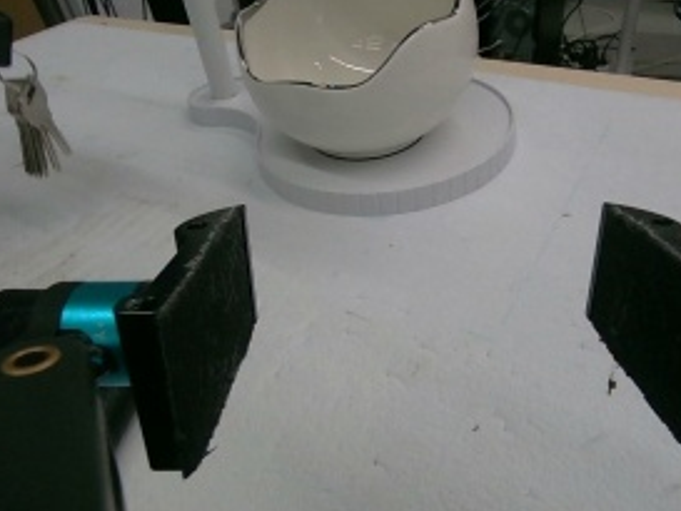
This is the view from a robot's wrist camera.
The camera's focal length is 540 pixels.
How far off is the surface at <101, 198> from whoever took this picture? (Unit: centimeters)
approximately 36.0 centimetres
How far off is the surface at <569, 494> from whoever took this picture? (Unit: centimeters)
approximately 16.9 centimetres
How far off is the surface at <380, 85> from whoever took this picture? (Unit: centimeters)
approximately 26.6 centimetres
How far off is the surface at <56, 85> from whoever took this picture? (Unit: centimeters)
approximately 53.8 centimetres
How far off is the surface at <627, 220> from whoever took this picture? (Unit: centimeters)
approximately 9.5 centimetres
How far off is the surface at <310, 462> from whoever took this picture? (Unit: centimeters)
approximately 19.4 centimetres
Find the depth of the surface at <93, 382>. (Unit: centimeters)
approximately 6.7 centimetres
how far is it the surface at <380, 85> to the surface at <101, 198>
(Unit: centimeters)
approximately 20.2 centimetres
